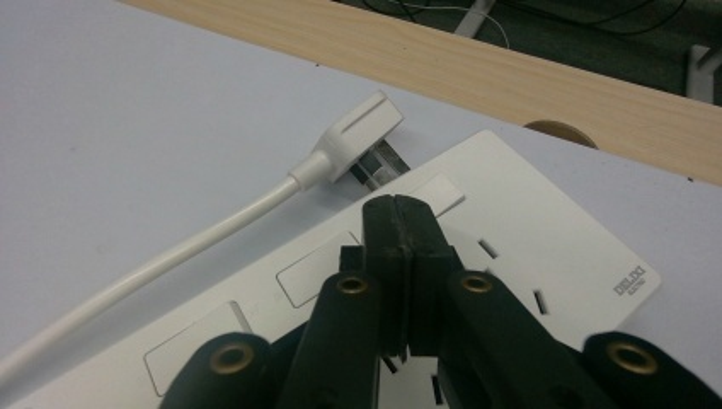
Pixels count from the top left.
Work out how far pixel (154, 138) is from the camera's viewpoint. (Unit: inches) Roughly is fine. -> 7 inches
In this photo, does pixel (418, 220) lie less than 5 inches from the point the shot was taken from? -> yes
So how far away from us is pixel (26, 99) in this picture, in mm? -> 200 millimetres
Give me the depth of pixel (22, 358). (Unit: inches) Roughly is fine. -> 5 inches
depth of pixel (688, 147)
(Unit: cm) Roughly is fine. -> 21 centimetres
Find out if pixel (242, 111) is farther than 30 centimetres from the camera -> no
